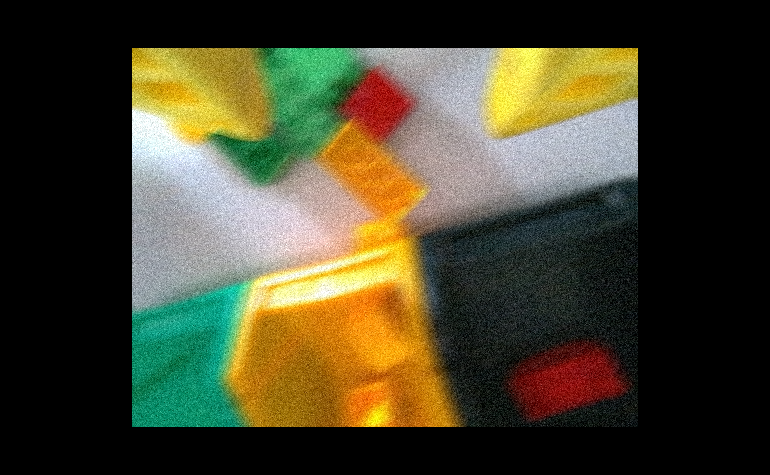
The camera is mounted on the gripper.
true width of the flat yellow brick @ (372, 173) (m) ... 0.032
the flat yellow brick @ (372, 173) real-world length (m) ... 0.064
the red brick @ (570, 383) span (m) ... 0.065
